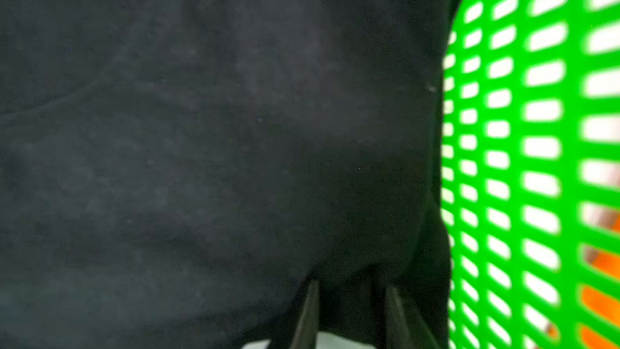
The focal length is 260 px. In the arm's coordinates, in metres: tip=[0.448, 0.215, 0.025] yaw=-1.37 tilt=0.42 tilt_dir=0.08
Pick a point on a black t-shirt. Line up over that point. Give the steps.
Black t-shirt: at (205, 60)
Going straight down, the gripper lands at: (347, 283)
Offset right in the image ≈ -0.046 m
Offset up in the image ≈ 0.075 m
Image right, in the arm's axes = (cos(yaw), sin(yaw)) = (cos(-1.37), sin(-1.37)) = (0.199, -0.980)
Image up, in the arm's axes = (-sin(yaw), cos(yaw)) = (0.980, 0.199)
Move = offset right * image right + offset up * image up = -0.046 * (0.199, -0.980) + 0.075 * (0.980, 0.199) = (0.064, 0.060) m
New position = tip + move = (0.448, 0.215) + (0.064, 0.060) = (0.512, 0.275) m
Length of the move = sqrt(0.064^2 + 0.060^2) = 0.088 m
Lined up already (within 0.02 m)? 0.088 >= 0.02, so no
